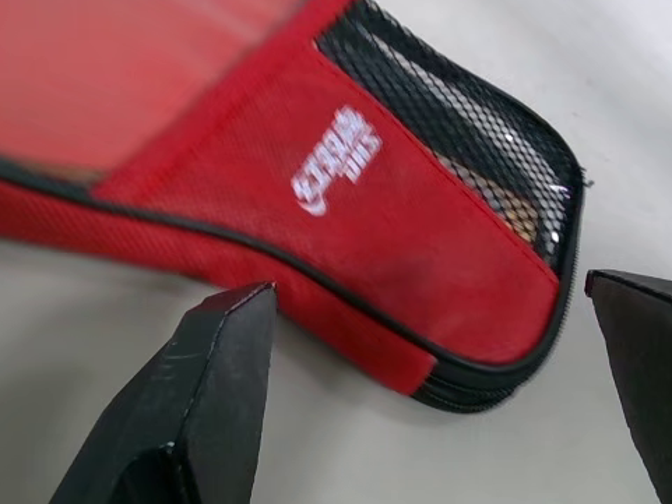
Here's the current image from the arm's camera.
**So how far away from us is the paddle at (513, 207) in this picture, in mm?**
176 millimetres

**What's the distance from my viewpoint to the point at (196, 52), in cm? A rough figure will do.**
16 centimetres

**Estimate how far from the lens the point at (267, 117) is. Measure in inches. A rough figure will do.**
6 inches

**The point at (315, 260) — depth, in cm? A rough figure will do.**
13 centimetres

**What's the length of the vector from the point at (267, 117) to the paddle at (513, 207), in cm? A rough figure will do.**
8 centimetres

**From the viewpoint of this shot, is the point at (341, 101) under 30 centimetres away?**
yes

